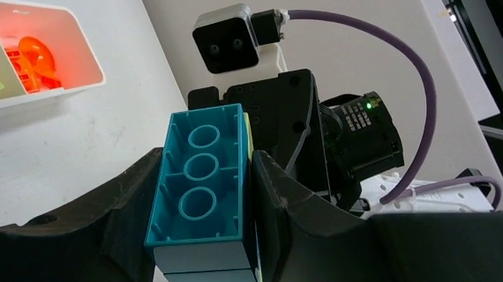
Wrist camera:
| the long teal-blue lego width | 3 cm |
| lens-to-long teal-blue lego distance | 11 cm |
